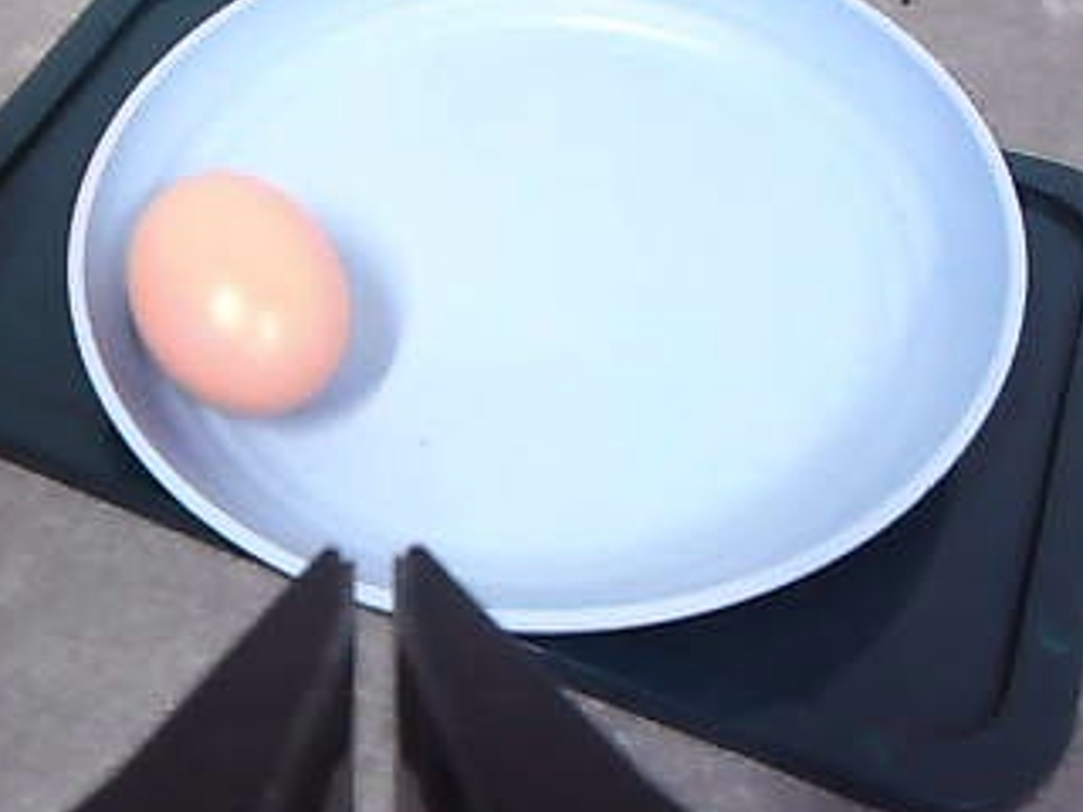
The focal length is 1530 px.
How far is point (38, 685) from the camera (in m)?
0.293
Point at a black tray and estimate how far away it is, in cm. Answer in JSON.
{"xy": [905, 678], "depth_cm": 28.2}
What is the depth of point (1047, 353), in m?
0.328
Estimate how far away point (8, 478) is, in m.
0.324
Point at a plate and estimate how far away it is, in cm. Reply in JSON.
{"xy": [671, 221], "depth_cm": 34.9}
